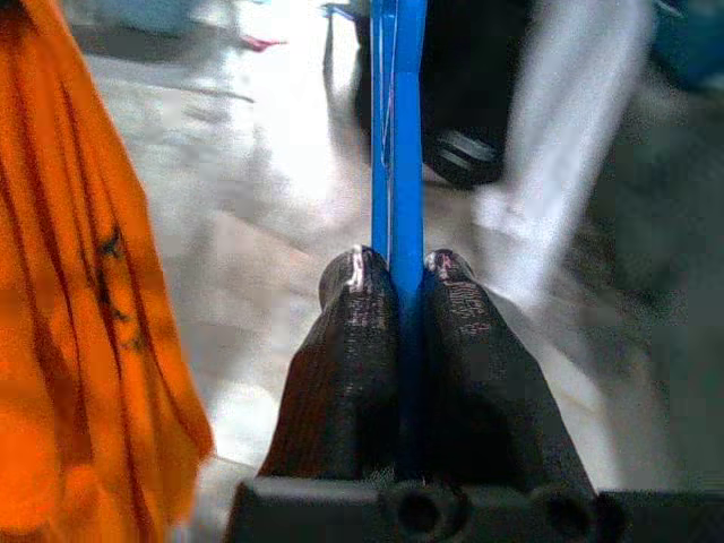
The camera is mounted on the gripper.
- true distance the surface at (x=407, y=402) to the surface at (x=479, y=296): 0.02 metres
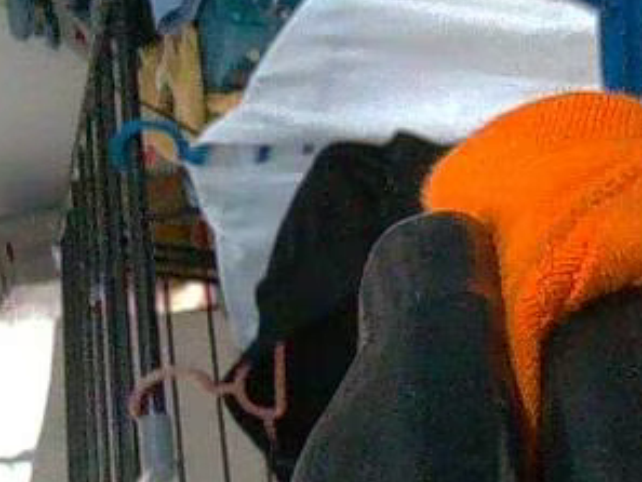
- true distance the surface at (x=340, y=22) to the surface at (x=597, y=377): 0.72 metres
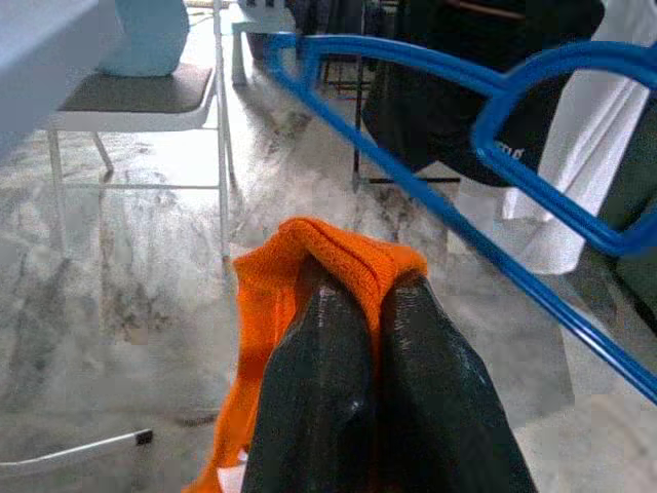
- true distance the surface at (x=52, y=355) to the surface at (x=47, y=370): 0.03 metres
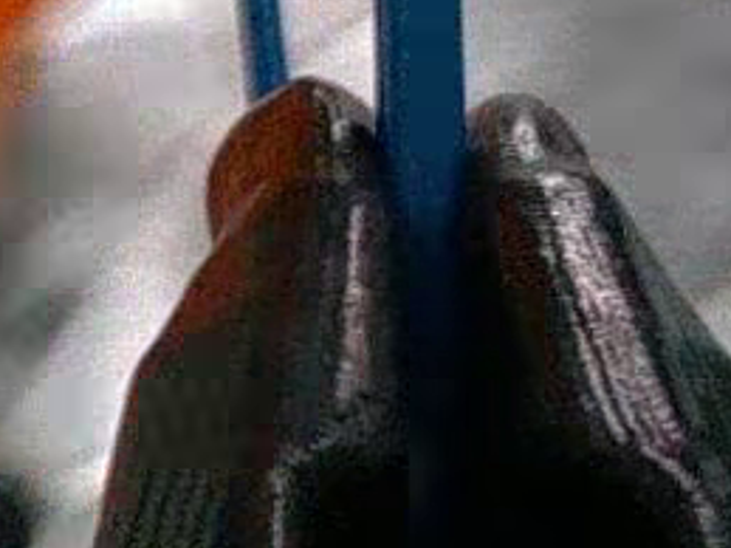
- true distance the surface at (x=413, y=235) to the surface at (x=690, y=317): 0.02 metres
